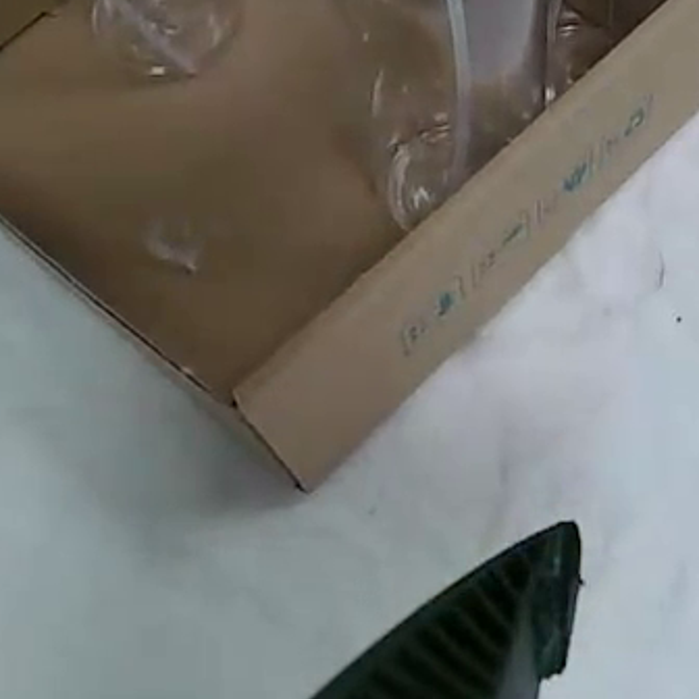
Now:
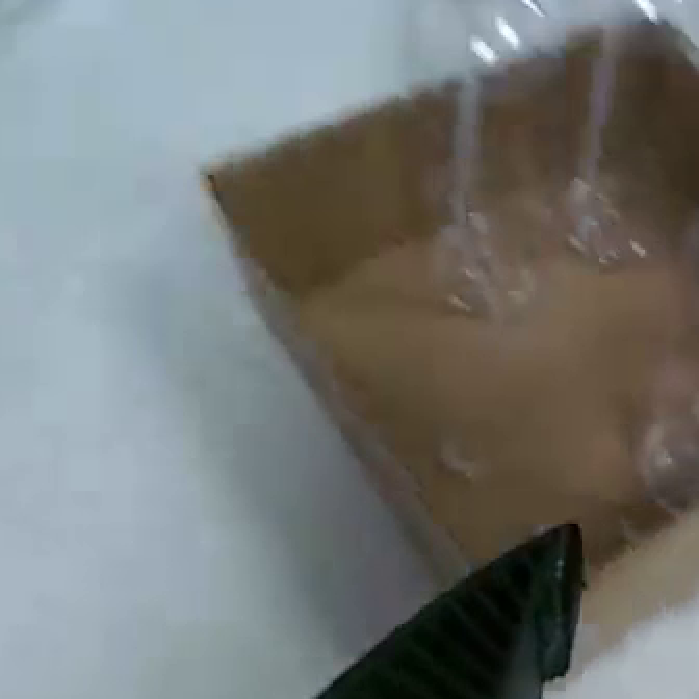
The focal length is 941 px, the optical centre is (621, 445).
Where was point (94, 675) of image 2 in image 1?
out of view
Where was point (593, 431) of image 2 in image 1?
[329, 181]
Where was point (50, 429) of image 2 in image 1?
out of view
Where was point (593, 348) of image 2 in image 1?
[309, 82]
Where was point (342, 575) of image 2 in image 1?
[75, 412]
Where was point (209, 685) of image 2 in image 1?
out of view
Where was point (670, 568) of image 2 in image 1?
[422, 311]
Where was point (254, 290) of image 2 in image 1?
out of view
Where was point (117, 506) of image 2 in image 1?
out of view
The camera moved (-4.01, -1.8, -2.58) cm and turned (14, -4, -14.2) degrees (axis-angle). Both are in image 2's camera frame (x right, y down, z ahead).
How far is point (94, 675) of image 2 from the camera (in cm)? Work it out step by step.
Match in image 1: out of view, so can't triangulate
Depth ≈ 24.6 cm
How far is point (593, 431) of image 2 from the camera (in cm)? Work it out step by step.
Match in image 1: (329, 181)
Lens distortion: small
Without the rotation = (329, 181) rotated by (-14, 4, 14.2) degrees = (452, 367)
Disparity in x = 452 − 593 = -141 px
Pixels from centre = 452 − 621 = -169 px
Depth = (focal length × move right − pixels from centre × move ahead) ÷ disparity = (941 × (-4.01) − (-169) × (-2.58)) ÷ (-141) = (-3773.41 − 436.02) ÷ (-141) = -4209.43 ÷ (-141) = 29.9 cm
